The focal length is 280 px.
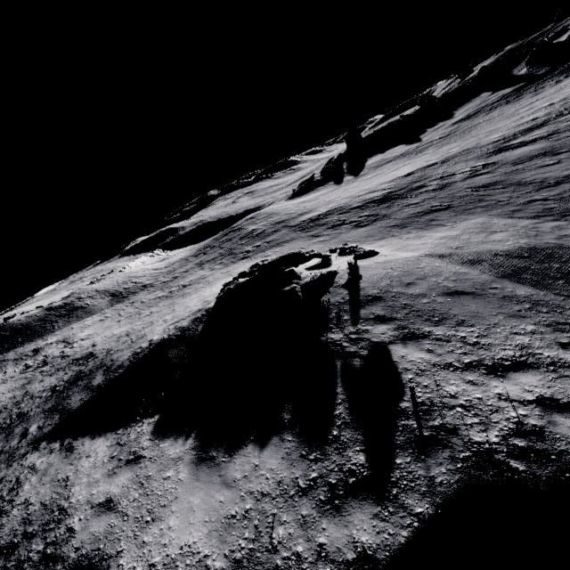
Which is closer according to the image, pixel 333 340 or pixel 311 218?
pixel 333 340

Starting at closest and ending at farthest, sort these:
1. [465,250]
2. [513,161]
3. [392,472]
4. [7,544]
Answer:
[392,472] → [7,544] → [465,250] → [513,161]

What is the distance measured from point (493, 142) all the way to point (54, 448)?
30.0m

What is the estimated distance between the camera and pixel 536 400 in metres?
5.16

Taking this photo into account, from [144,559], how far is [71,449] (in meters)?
5.67

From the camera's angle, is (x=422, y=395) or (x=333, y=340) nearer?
(x=422, y=395)

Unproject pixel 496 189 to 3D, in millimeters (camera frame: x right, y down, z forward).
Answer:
(10373, -4695, 13977)

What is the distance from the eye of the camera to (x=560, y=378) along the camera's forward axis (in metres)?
5.49

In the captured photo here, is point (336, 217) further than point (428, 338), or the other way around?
point (336, 217)

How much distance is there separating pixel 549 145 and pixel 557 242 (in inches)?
425

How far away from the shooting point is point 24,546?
20.5 feet

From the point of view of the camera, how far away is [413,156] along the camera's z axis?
103 feet

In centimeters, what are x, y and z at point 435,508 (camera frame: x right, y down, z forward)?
(216, 320, 409)

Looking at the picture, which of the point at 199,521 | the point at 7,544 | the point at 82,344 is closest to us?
the point at 199,521

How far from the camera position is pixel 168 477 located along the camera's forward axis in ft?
21.0

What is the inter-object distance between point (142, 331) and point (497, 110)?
40.8m

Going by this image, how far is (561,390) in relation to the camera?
206 inches

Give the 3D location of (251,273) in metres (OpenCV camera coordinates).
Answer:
(-1.61, -0.54, 13.71)

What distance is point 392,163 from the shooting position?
110 feet

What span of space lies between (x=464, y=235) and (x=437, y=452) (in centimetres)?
945

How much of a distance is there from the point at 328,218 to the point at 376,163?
23334 mm

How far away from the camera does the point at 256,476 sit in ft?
18.4

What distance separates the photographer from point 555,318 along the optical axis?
7.07 meters
